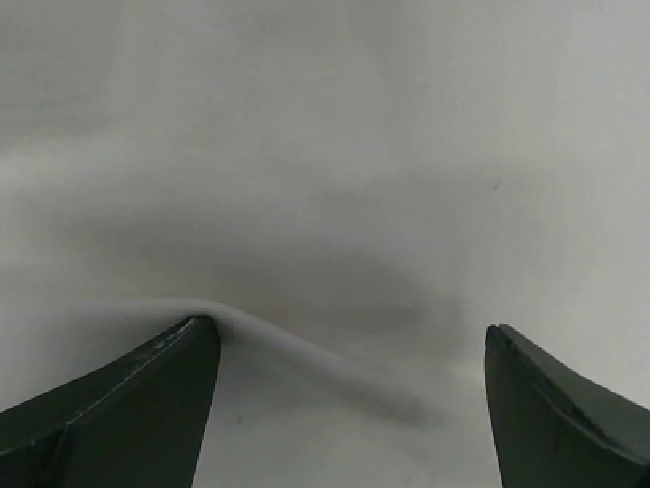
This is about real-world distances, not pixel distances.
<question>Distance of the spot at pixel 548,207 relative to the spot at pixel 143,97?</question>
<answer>about 10.4 cm</answer>
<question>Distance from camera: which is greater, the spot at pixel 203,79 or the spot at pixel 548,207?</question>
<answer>the spot at pixel 548,207</answer>
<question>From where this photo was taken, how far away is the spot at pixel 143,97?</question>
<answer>about 13.9 cm</answer>
